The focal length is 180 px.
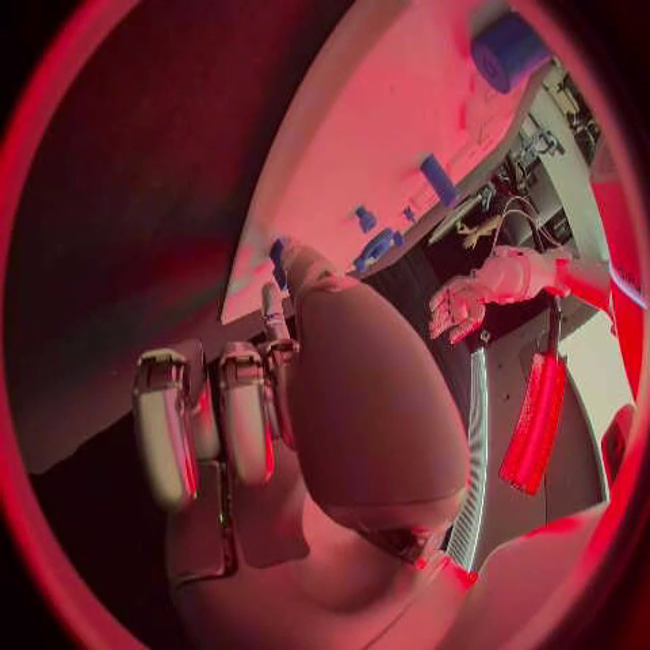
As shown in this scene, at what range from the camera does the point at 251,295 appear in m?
0.165

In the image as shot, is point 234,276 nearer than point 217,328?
Yes

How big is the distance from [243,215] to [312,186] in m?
0.040

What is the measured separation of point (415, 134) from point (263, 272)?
0.136m

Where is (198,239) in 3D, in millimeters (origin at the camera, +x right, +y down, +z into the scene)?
(-64, -36, 80)

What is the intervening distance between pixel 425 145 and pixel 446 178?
0.028 metres

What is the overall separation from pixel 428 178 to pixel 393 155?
5.2 cm

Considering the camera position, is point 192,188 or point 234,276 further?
point 234,276

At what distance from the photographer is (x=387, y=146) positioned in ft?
0.263

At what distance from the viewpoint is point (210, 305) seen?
0.459 ft

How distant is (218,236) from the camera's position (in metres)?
0.089

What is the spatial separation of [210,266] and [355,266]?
0.796 ft

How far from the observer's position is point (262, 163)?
0.229 ft

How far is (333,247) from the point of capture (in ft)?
0.608

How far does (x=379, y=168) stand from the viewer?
3.80 inches

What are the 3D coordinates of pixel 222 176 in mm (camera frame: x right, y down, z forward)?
(-42, -51, 62)

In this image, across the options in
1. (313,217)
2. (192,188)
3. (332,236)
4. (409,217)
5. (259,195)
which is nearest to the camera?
(192,188)

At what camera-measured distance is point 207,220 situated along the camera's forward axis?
75mm

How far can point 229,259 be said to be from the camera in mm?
112

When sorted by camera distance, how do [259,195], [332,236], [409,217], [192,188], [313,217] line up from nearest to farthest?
[192,188] < [259,195] < [313,217] < [332,236] < [409,217]

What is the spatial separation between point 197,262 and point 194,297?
0.108ft

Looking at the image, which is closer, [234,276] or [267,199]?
[267,199]

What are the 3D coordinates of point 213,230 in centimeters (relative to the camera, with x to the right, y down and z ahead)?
(-5.7, -4.0, 8.3)
